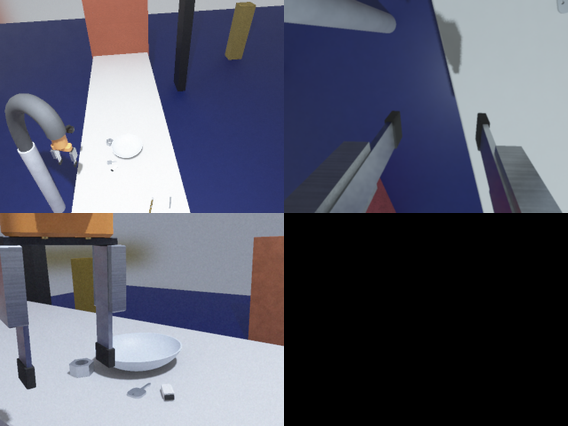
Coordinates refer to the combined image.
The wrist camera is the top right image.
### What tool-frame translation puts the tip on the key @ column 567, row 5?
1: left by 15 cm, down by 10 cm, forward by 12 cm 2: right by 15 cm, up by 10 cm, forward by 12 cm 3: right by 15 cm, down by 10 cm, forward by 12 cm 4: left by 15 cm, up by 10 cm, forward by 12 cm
2

